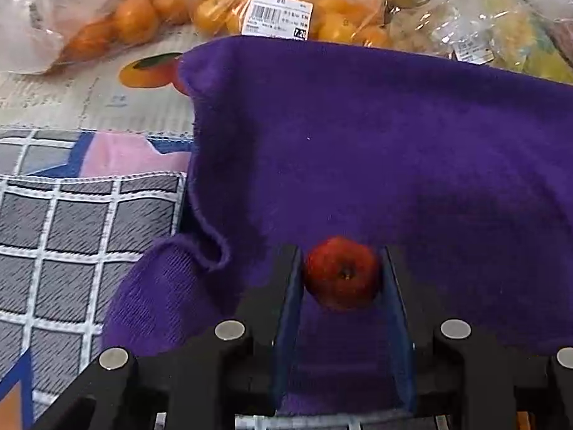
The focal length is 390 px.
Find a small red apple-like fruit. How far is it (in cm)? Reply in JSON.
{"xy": [341, 272], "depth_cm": 11.3}
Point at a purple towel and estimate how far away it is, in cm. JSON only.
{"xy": [409, 162], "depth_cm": 24.3}
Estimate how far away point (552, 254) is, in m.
0.216
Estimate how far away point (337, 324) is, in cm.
17.2
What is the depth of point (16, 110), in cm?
21.5
